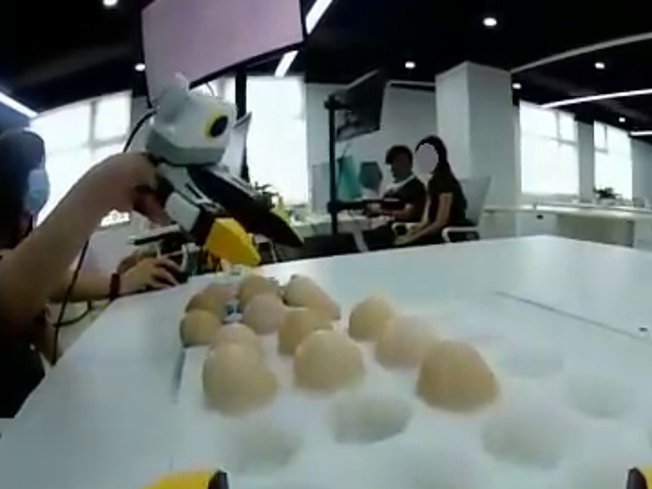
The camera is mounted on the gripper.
Say the depth of pixel (296, 127).
A) 9.064 m
B) 4.977 m
C) 16.507 m
D) 2.733 m
=> B) 4.977 m
Estimate the distance from the camera to pixel (513, 247).
A) 0.893 m
B) 1.414 m
=> A) 0.893 m
What is the depth value of pixel (399, 96)?
A) 7.399 m
B) 5.252 m
=> B) 5.252 m
depth from camera for pixel (631, 348)
A) 0.239 m
B) 0.127 m
C) 0.036 m
D) 0.068 m
=> A) 0.239 m
Checking: how far is pixel (546, 410) from my camera right now?
A) 0.103 m
B) 0.145 m
=> B) 0.145 m
what is distance between pixel (399, 96) and pixel (182, 185)
A) 10.742 m
B) 5.480 m
=> B) 5.480 m
Guess how far pixel (468, 87) is from the lens.
A) 7.783 m
B) 4.091 m
C) 14.808 m
=> B) 4.091 m
Guess how far pixel (182, 185) is from the lens.
A) 0.320 m
B) 0.523 m
=> A) 0.320 m
